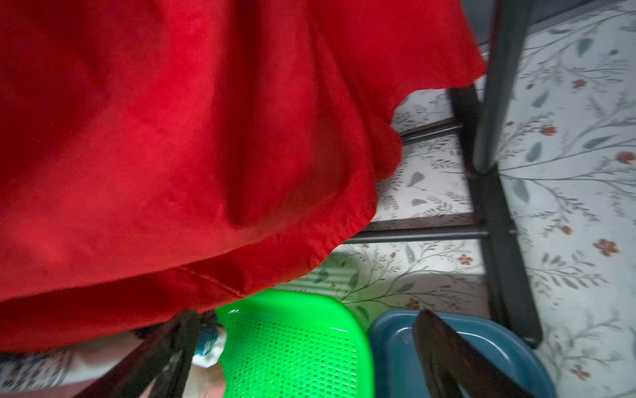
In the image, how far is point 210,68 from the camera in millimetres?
133

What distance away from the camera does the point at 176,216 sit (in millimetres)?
140

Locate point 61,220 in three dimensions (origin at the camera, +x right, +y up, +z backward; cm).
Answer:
(-13.3, -1.3, -12.0)

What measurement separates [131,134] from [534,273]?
408 millimetres

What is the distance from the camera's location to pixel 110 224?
0.129 meters

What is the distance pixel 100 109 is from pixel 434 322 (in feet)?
0.628

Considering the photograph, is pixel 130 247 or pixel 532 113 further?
pixel 532 113

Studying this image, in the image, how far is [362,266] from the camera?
0.365 metres

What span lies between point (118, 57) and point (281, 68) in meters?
0.107

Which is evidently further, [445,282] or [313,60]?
[445,282]

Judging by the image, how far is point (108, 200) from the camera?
127 mm

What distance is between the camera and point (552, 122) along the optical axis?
30.4cm

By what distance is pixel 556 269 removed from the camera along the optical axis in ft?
0.828

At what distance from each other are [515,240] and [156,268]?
1.169 feet

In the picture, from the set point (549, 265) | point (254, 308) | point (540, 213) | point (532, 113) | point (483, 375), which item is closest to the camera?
point (483, 375)

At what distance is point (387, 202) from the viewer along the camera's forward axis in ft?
1.262

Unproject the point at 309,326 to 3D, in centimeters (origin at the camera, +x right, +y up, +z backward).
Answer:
(0.2, -20.4, -37.3)

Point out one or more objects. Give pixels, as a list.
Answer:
- red hem (275,269)
